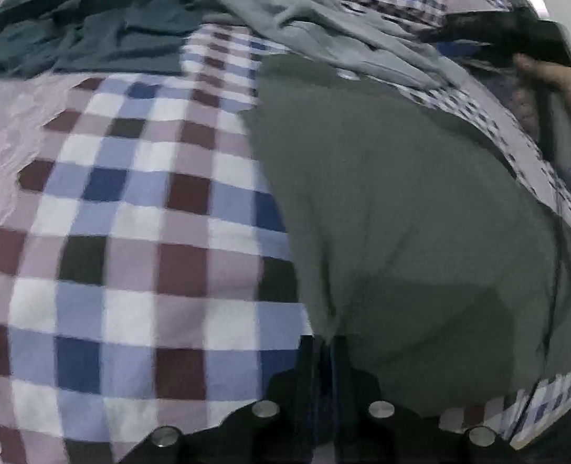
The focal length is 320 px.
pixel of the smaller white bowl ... Smaller white bowl not visible.
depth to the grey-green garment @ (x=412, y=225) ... 20.0 cm.
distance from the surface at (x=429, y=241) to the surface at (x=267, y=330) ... 12.0 cm.
